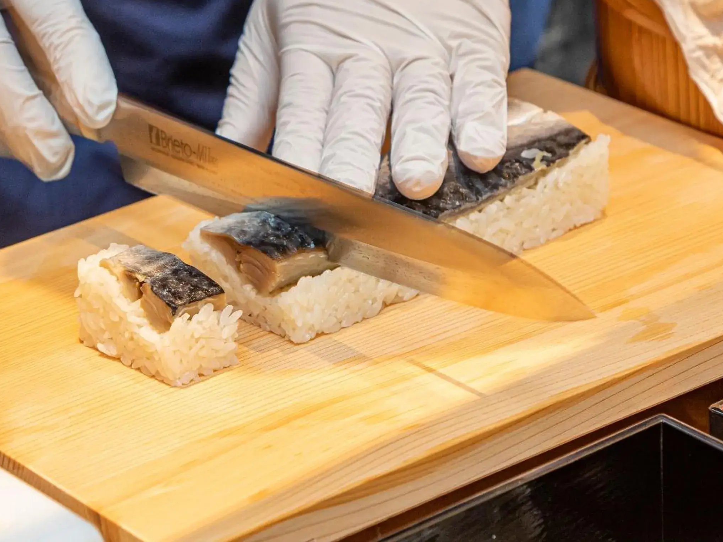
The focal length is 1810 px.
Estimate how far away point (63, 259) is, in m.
0.720
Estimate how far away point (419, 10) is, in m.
0.752
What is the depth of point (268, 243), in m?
0.659
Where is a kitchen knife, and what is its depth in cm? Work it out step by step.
Location: (329, 210)
Endpoints: (71, 128), (588, 317)
Span in the image = √((588 - 71)² + (317 - 128)²) = 550 px
Actual span ≈ 20.1 cm
Depth = focal length × actual span / span in the image = 1810 × 20.1 / 550 = 66.1 cm
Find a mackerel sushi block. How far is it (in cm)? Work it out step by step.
Location: (521, 184)
Endpoints: (379, 198), (605, 163)
Span in the image = √((605 - 379)² + (198 - 163)²) = 229 px
Actual span ≈ 9.0 cm
Depth = focal length × actual span / span in the image = 1810 × 9.0 / 229 = 71.1 cm
